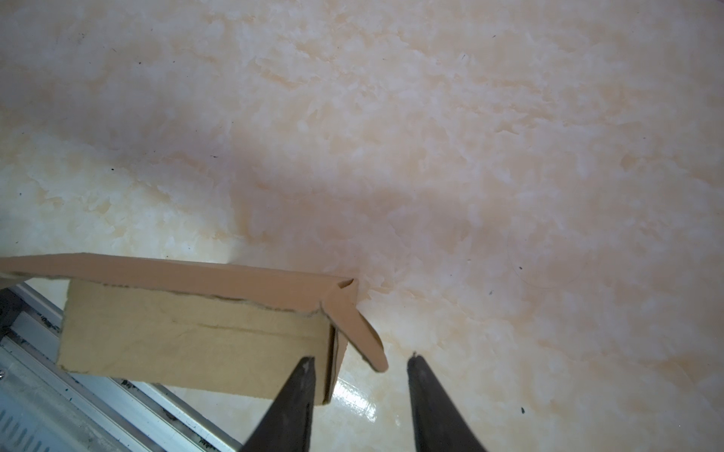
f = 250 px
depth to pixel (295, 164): 31.0 cm
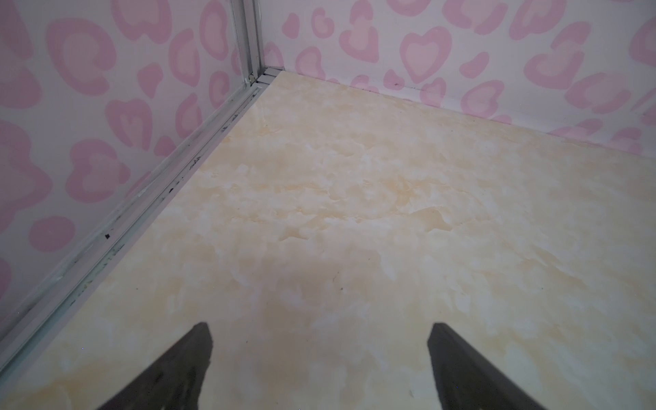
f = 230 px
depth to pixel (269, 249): 21.6 cm
